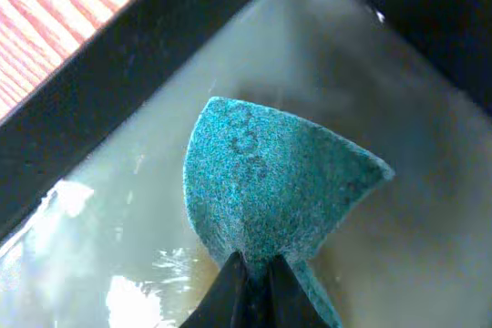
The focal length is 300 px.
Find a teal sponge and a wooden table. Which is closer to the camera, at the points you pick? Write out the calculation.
Teal sponge: pixel (272, 182), depth ≈ 9.4 cm
Wooden table: pixel (17, 55), depth ≈ 12.0 cm
Compare the depths: 9.4 < 12.0
Answer: teal sponge
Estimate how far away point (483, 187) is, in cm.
12.5
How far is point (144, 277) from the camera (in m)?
0.114
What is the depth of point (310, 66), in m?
0.124
